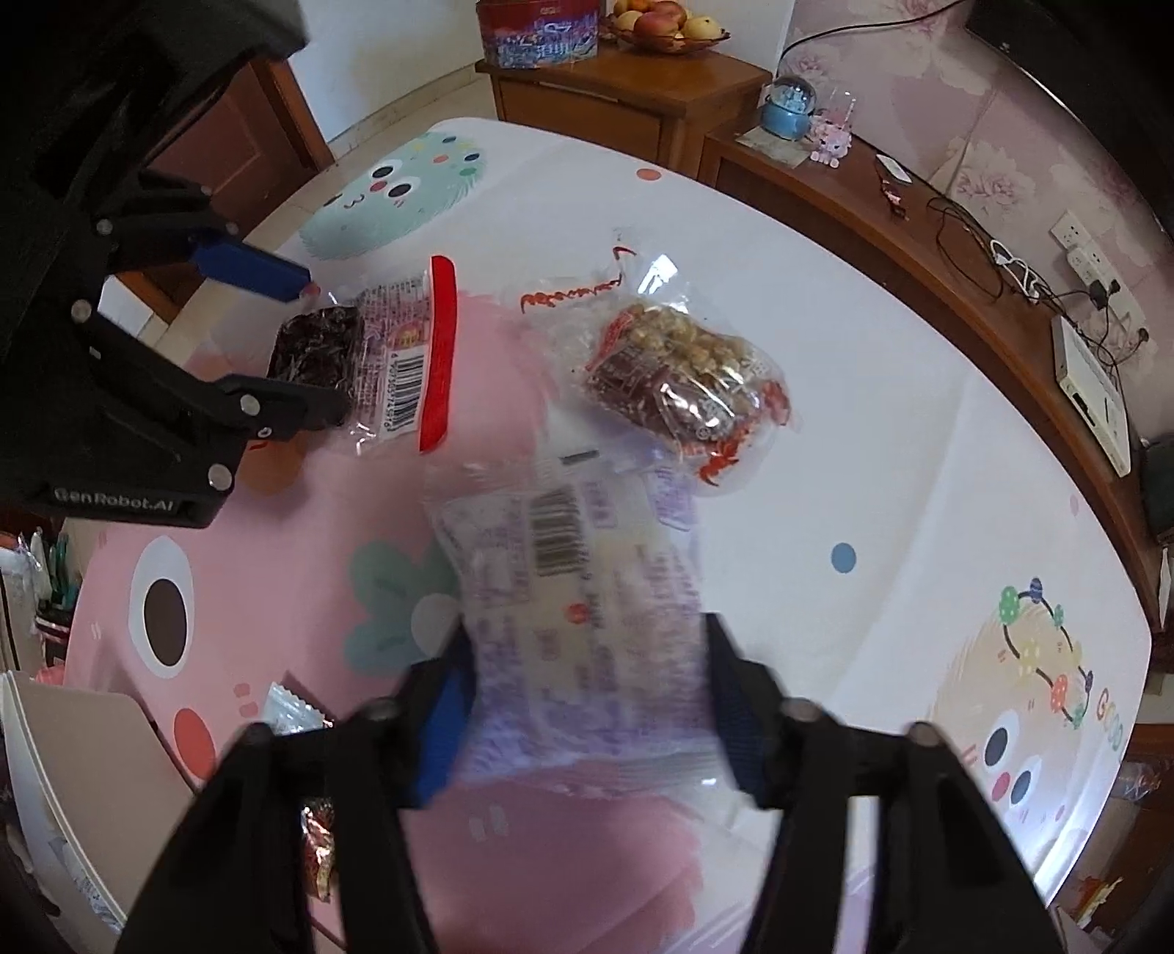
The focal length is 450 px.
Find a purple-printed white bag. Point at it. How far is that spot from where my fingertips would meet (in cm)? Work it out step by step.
Where the fingertips would meet: at (592, 629), depth ≈ 12.9 cm
Purple-printed white bag: at (577, 561), depth ≈ 9.5 cm
Forward = object depth - fingertip depth = 9.5 - 12.9 = -3.4 cm
Right of the fingertips ≈ -0.4 cm
Down from the fingertips ≈ -2.5 cm
Straight-line distance = √(forward² + right² + down²) = √((-3.4)² + (-0.4)² + (-2.5)²) = 4.2 cm
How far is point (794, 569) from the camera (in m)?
0.13
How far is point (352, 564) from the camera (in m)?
0.14
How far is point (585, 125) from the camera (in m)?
0.63
